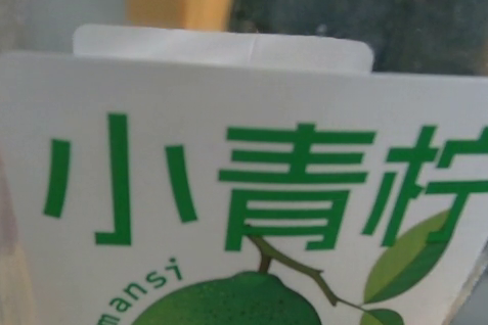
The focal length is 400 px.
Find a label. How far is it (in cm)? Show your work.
Location: (252, 241)
Endpoints: (24, 247), (471, 270)
Apparent size = √((471 - 24)² + (270 - 247)²) = 448 px
Actual size ≈ 5.9 cm
Distance from the camera = focal length × actual size / apparent size = 400 × 5.9 / 448 = 5.3 cm
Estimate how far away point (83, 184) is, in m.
0.047
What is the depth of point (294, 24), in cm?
4.8
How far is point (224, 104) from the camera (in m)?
0.045
